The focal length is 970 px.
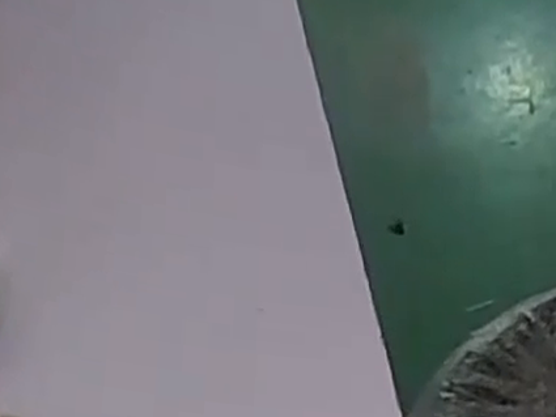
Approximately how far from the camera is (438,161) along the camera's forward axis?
5.584ft

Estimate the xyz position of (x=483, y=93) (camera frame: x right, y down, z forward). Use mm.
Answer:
(392, -220, 1841)

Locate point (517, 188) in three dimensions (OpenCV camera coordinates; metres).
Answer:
(0.437, -0.037, 1.745)

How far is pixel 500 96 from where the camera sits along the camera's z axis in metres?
1.838

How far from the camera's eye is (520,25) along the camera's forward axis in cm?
204.0

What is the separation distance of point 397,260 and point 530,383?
0.631 meters

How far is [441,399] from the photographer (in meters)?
1.064

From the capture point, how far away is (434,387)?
1077mm

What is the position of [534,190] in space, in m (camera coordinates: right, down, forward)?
(0.471, -0.035, 1.753)

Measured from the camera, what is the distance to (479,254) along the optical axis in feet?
5.641

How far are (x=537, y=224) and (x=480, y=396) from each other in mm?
760

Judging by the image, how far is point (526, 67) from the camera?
1899 millimetres

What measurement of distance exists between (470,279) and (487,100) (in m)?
0.352

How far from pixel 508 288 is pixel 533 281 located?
51 mm

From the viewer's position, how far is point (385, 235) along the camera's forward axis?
166.2 cm

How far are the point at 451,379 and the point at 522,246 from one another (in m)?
0.729

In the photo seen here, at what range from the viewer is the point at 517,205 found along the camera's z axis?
5.718ft
